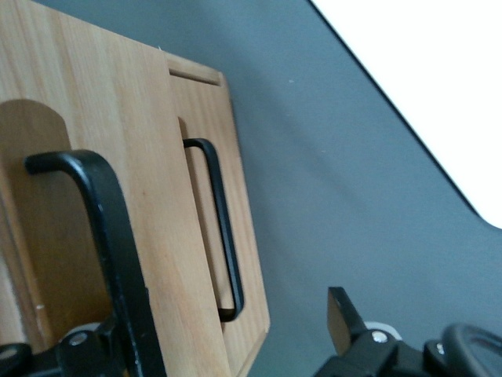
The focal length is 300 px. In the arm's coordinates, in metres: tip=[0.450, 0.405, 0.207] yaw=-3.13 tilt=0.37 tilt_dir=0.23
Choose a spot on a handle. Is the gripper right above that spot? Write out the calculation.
Handle: at (110, 236)
Spot straight below the gripper: (313, 195)
Offset right in the picture ≈ -0.024 m
Offset up in the picture ≈ 0.045 m (measured in the arm's xy plane; from this camera angle, the point appears below the landing spot)
Picture right, in the arm's axes = (cos(yaw), sin(yaw)) = (cos(-3.13), sin(-3.13)) = (-1.000, -0.012)
Picture up, in the arm's axes = (-sin(yaw), cos(yaw)) = (0.012, -1.000)
Move = offset right · picture right + offset up · picture up = -0.024 · (-1.000, -0.012) + 0.045 · (0.012, -1.000) = (0.025, -0.045) m
Target = tip + move = (0.450, 0.405) + (0.025, -0.045) = (0.475, 0.360) m
Distance to move = √(0.025² + (-0.045)²) = 0.051 m
Lined up (within 0.02 m)? 0.051 ≥ 0.02, so no
